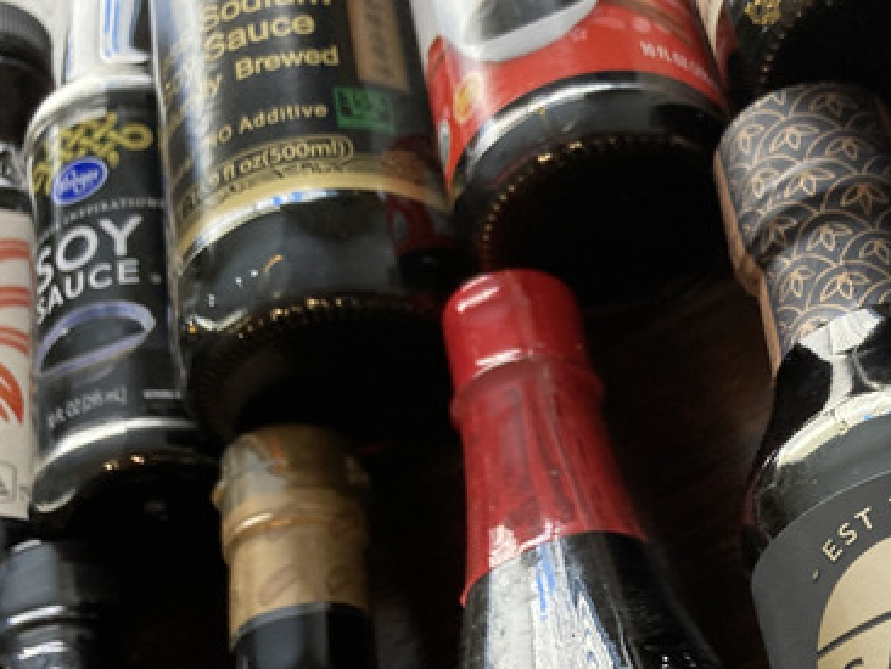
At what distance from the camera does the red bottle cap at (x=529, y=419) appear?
45.9 centimeters
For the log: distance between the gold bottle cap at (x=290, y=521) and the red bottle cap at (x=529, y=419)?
6.4 centimeters
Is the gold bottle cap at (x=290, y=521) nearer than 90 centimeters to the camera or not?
yes
